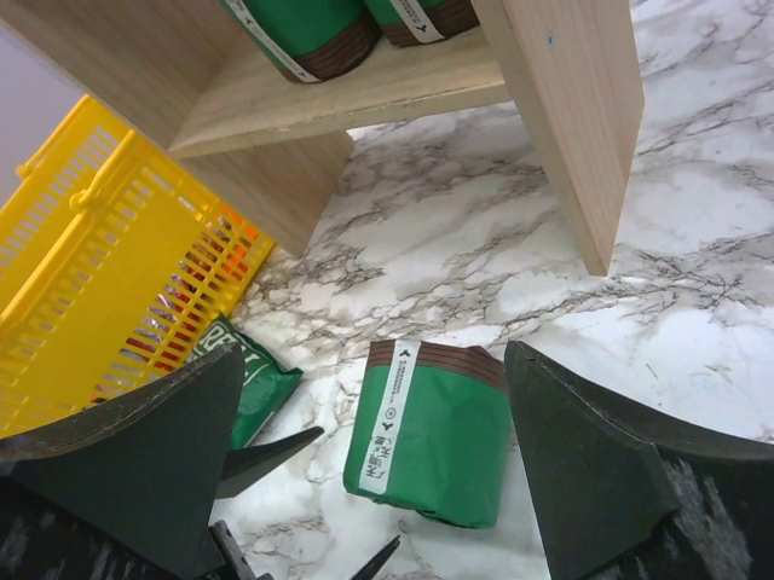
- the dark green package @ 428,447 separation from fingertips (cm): 17.2
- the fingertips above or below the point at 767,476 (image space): above
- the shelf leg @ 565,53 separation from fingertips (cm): 23.6
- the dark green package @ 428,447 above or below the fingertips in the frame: below
